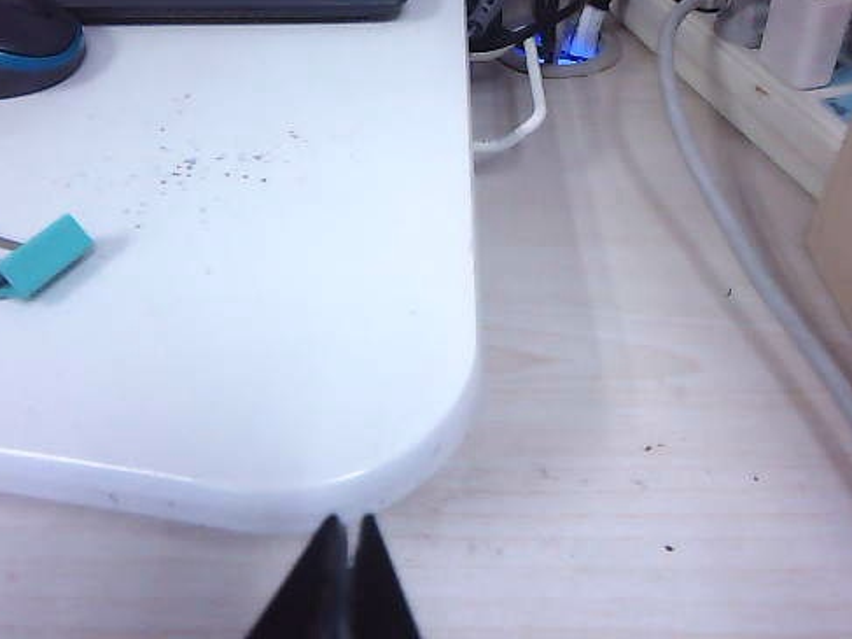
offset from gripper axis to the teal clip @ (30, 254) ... Left: 10.4 cm, down: 4.3 cm
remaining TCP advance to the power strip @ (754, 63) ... 30.9 cm
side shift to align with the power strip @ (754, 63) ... Right: 16.0 cm
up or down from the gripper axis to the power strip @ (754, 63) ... Down
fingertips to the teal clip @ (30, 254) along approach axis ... 11.9 cm
